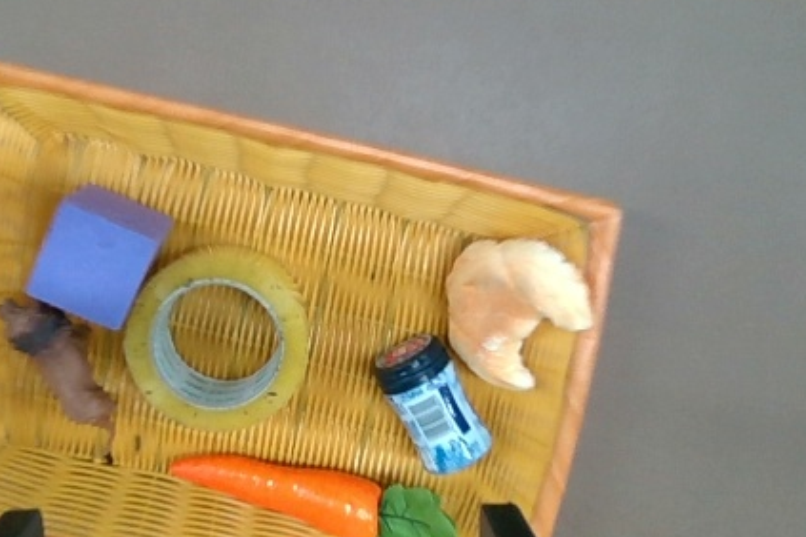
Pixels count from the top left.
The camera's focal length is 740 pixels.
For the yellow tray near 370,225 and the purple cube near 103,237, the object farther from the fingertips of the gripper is the yellow tray.
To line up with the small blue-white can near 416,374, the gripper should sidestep right.
